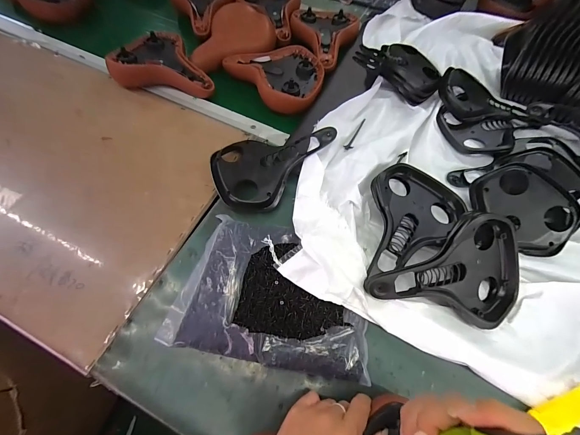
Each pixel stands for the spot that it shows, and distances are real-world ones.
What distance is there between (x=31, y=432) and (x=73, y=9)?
1074mm

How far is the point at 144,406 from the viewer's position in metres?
0.36

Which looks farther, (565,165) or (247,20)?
(247,20)

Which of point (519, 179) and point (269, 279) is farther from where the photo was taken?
point (519, 179)

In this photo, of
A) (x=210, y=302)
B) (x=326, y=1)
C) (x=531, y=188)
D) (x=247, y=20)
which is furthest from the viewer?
(x=326, y=1)

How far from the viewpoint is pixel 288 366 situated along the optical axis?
0.38 metres

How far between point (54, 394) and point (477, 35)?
1.44 metres

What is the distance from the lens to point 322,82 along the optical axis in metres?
0.67

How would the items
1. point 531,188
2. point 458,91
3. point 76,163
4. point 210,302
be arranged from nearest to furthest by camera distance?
1. point 210,302
2. point 531,188
3. point 76,163
4. point 458,91

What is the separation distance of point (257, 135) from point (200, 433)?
1.741ft

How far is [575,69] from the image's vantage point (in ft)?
1.86

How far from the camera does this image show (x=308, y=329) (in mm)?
408

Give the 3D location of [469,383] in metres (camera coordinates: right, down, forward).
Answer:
(0.265, 0.245, 0.400)

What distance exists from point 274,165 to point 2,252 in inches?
19.77

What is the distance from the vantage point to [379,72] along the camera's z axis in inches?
23.85

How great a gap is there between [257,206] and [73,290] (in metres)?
0.32

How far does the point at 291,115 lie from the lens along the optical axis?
25.38 inches

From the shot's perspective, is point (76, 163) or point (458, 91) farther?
point (458, 91)

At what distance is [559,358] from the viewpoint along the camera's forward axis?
415mm

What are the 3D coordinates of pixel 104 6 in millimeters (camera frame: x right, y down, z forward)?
(-593, -676, 868)

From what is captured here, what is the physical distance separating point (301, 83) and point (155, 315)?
58.4 centimetres

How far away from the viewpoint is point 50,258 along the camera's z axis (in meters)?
0.47

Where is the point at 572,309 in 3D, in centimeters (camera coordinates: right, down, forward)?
(45.0, 14.7, 43.3)
